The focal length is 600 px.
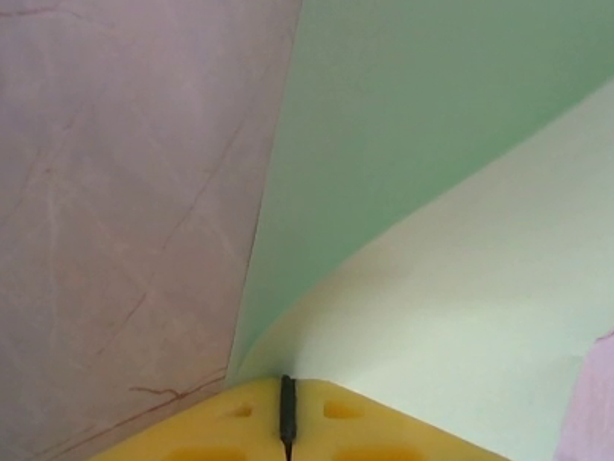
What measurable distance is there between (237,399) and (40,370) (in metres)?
0.026

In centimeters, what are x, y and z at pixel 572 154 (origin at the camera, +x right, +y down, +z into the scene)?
(4.8, -1.4, 10.9)

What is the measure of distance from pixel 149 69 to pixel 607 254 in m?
0.110

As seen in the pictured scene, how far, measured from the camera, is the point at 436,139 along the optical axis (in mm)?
89

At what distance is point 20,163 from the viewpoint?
0.060 metres

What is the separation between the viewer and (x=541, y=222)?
4.44 inches

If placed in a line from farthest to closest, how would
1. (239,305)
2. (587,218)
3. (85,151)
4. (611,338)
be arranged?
1. (611,338)
2. (587,218)
3. (239,305)
4. (85,151)

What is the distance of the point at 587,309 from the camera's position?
0.140m

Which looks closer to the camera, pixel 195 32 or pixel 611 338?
pixel 195 32

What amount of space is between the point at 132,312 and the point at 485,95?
0.060m

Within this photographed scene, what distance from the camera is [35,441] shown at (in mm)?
74

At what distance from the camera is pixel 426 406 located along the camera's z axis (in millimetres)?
118

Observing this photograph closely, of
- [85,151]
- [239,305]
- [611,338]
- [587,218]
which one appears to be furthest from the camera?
[611,338]

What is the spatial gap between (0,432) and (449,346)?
7.6 centimetres

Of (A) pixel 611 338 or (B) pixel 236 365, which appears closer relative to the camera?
(B) pixel 236 365

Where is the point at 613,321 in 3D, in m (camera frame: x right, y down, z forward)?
(0.077, 0.023, 0.154)

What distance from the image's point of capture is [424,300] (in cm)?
10.3

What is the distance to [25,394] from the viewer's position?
0.070m

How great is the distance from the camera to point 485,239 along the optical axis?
0.105m

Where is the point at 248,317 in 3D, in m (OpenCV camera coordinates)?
(-0.008, 0.012, 0.085)

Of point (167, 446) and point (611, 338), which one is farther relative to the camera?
point (611, 338)

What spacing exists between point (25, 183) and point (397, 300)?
60 millimetres

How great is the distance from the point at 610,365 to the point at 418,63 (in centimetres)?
12.3
